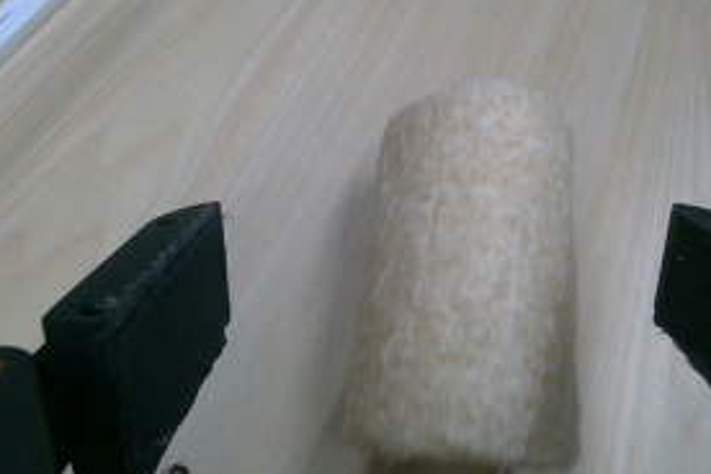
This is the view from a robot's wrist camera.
- Any idea how wide the tan loofah roll at (459, 395) is? Answer in m. Answer in a sentence.
- A gripper closing on the tan loofah roll at (459, 395) needs an opening of about 0.042 meters.
- How much length does the tan loofah roll at (459, 395) have? Answer in m. Answer in a sentence.
- In the real world, the longest dimension of the tan loofah roll at (459, 395) is about 0.078 meters.
